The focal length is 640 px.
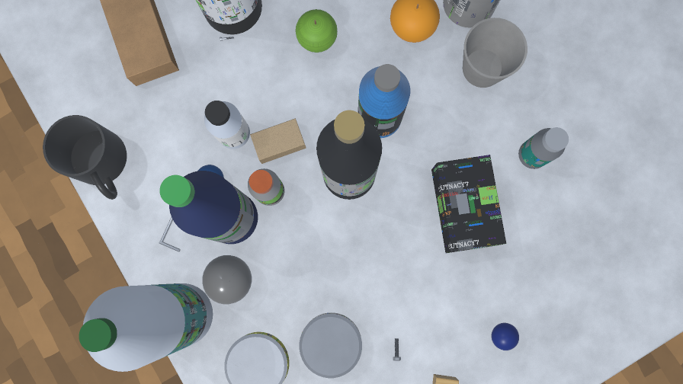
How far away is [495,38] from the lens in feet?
2.984

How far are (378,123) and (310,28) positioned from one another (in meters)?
0.175

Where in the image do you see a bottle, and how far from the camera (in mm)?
(543,147), 836 mm

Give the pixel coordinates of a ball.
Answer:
(226, 280)

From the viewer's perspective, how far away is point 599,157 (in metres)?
0.925

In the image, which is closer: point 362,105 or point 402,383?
point 362,105

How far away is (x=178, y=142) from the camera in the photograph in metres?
0.935

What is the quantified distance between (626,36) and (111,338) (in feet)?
2.660

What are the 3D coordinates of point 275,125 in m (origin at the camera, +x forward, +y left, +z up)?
(0.906, 0.093, 0.094)

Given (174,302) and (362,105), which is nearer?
(174,302)

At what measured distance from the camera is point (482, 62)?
941mm

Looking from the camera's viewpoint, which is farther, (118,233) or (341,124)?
(118,233)

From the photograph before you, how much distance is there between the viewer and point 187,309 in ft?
2.532

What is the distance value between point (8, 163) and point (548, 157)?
1467mm

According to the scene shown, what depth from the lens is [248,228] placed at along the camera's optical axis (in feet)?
2.837

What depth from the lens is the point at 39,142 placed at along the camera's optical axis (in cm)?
173.8

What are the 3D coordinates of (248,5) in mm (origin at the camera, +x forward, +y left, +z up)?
(891, 129, 258)

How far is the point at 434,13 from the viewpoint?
89.6cm

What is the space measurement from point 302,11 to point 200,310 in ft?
1.505
